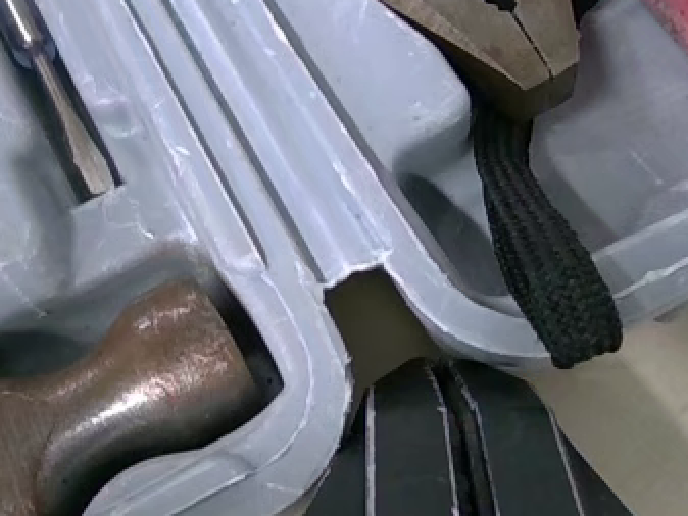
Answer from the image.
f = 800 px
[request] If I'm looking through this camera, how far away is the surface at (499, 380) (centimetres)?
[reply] 8.7
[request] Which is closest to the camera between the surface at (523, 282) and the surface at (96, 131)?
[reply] surface at (523, 282)
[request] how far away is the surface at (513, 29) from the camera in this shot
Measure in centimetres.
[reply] 10.1
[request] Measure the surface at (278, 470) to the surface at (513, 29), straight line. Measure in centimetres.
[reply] 6.1
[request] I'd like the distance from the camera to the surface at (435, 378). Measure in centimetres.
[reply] 9.2
